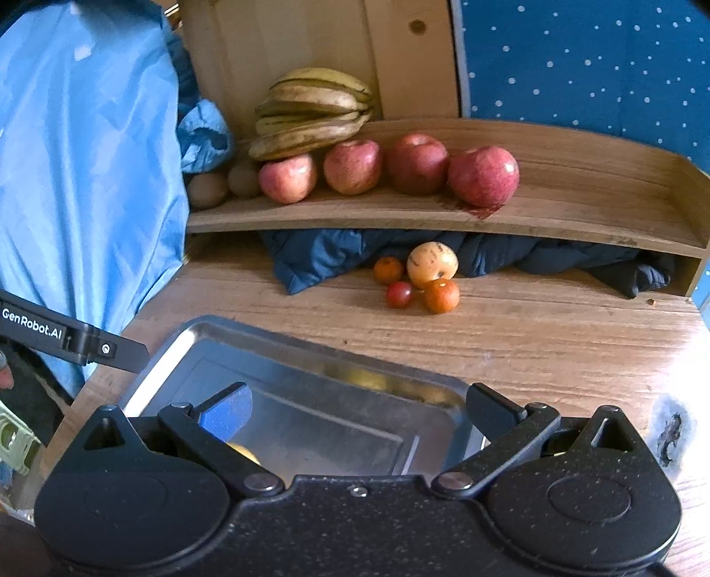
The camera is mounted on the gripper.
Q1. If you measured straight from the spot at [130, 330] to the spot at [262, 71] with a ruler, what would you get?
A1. Approximately 0.370 m.

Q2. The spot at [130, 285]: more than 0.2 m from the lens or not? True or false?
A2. True.

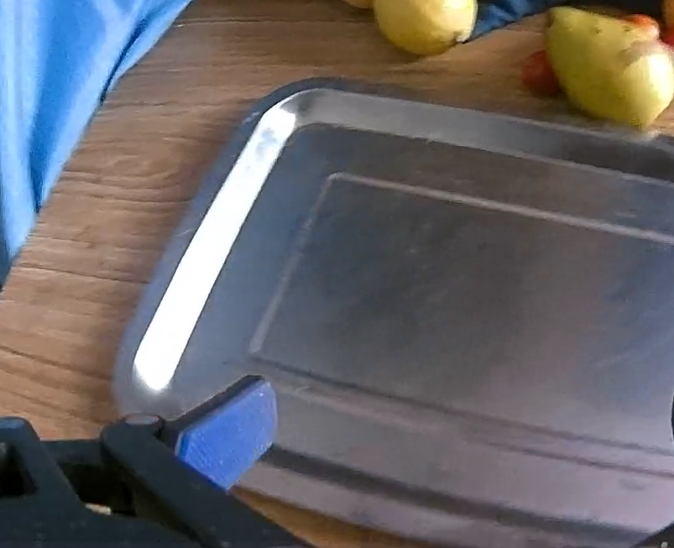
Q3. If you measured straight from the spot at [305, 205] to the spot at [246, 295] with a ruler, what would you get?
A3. Approximately 0.053 m.

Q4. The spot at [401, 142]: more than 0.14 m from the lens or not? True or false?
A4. True.

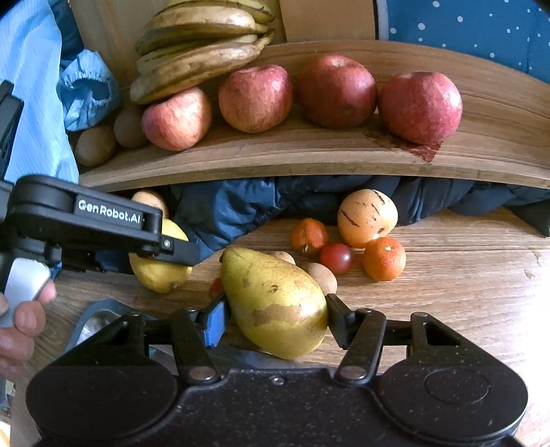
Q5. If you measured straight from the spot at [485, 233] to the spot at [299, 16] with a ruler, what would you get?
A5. Approximately 0.268 m.

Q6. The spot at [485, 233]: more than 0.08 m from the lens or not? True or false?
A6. True.

